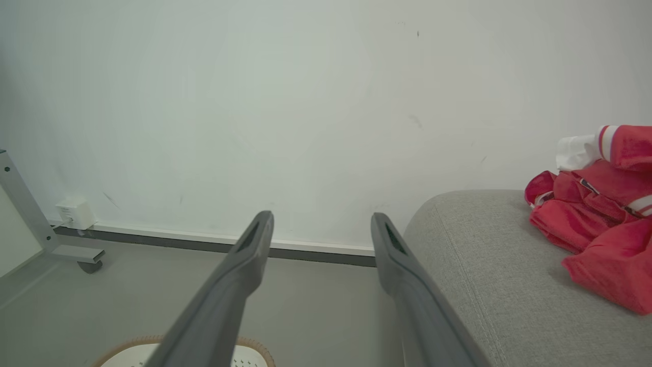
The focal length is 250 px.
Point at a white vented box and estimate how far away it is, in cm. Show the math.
Pixel: (73, 208)
Opposite edges: (68, 198), (83, 229)
Span in the image = √((83 − 68)² + (229 − 198)²) = 34 px
Physical span ≈ 11.2 cm
Depth = focal length × physical span / span in the image = 250 × 11.2 / 34 = 82.4 cm
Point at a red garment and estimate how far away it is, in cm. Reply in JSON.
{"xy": [589, 202], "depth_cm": 26.5}
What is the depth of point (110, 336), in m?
0.568
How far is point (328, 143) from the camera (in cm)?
58.9
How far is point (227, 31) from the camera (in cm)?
49.9
